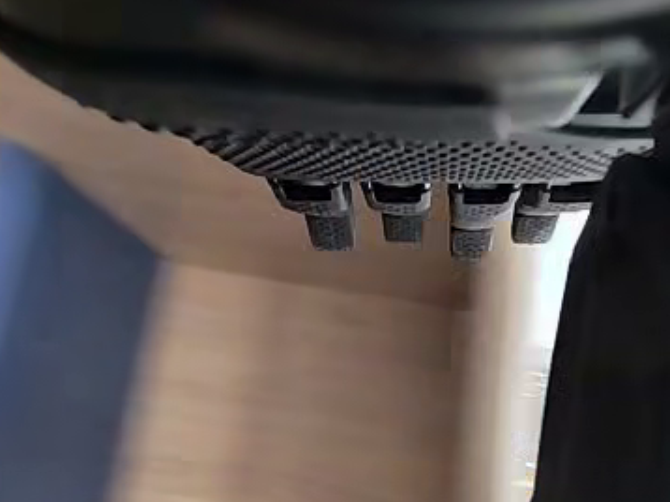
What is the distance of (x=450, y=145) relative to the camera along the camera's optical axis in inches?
2.77

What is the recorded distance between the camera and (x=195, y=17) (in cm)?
5.0

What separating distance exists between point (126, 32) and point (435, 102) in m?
0.026

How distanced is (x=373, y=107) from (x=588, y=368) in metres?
0.032

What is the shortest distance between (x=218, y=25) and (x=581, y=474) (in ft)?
0.170

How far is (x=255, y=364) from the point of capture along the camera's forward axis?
581 mm

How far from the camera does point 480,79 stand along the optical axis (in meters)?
0.049

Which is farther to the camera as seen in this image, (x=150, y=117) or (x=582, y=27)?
(x=150, y=117)

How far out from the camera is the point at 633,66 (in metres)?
0.046

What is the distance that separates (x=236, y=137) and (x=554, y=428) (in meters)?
0.050

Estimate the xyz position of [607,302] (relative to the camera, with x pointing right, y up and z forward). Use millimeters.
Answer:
(26, -4, 50)

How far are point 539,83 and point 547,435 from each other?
3.6cm

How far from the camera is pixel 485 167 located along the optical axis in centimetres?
8.1

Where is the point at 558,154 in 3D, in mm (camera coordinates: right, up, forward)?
(28, 12, 69)

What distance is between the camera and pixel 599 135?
6.0 centimetres

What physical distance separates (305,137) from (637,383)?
0.044m

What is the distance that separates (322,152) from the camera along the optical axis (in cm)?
7.6

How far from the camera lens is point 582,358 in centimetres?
5.2

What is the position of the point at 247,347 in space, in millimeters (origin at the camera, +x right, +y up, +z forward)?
(-86, -98, 588)
